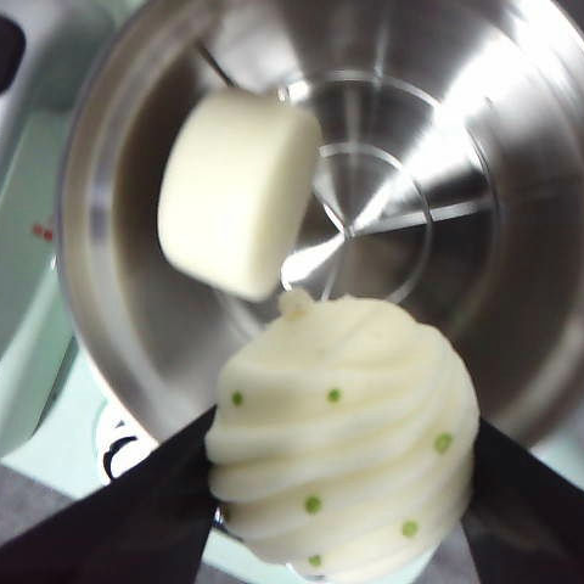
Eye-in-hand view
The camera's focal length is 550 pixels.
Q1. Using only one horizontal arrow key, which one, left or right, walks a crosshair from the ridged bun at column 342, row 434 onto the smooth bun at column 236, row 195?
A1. left

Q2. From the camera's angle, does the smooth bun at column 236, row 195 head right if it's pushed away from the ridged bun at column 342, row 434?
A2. no

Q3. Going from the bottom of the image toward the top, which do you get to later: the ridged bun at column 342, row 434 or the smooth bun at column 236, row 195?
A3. the smooth bun

